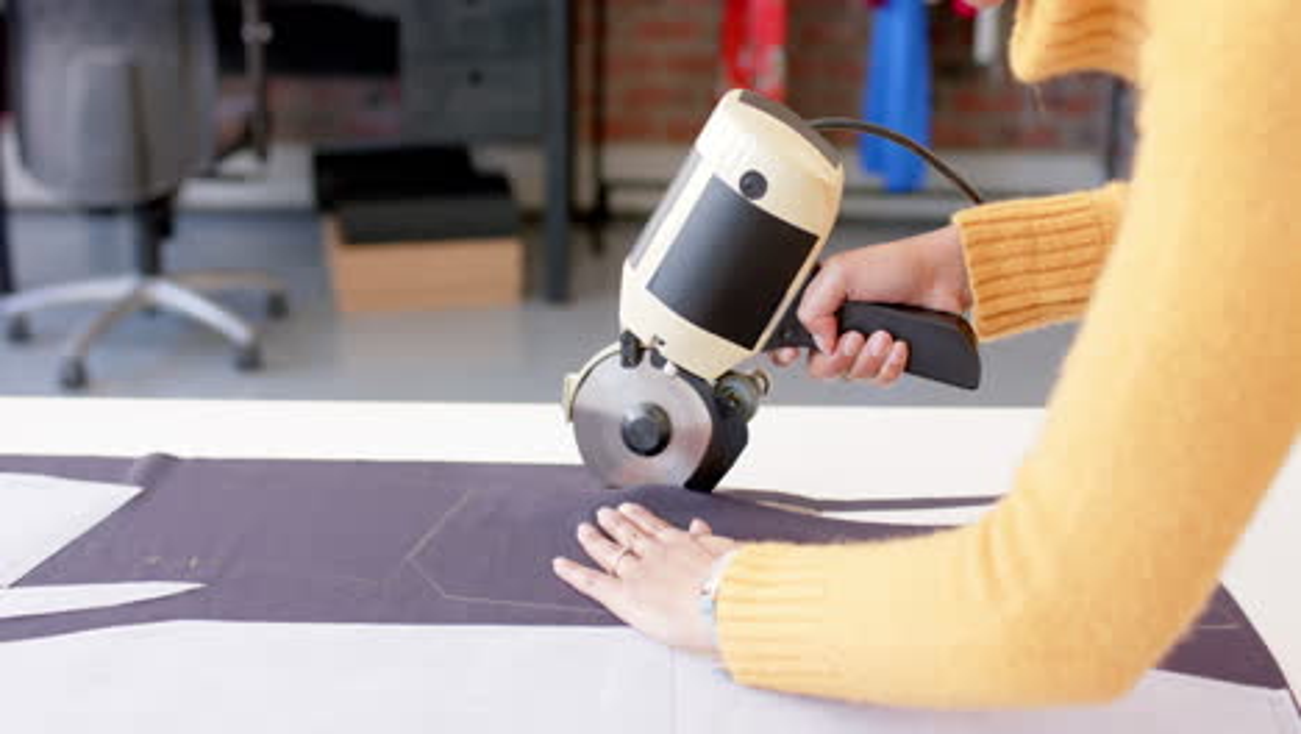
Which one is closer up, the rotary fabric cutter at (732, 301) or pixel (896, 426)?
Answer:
Weighing the rotary fabric cutter at (732, 301) against pixel (896, 426) for camera distance, the nearer is the rotary fabric cutter at (732, 301).
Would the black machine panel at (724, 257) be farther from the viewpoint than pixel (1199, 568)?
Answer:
yes
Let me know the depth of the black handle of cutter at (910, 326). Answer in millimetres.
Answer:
The black handle of cutter at (910, 326) is at a depth of 1373 millimetres.
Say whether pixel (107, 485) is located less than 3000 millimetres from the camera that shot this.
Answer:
yes
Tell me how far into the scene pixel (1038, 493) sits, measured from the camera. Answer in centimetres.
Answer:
Pixel (1038, 493) lies at roughly 103.8 centimetres from the camera.
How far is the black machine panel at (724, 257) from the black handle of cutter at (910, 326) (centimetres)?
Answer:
The black machine panel at (724, 257) and the black handle of cutter at (910, 326) are 17.5 centimetres apart.
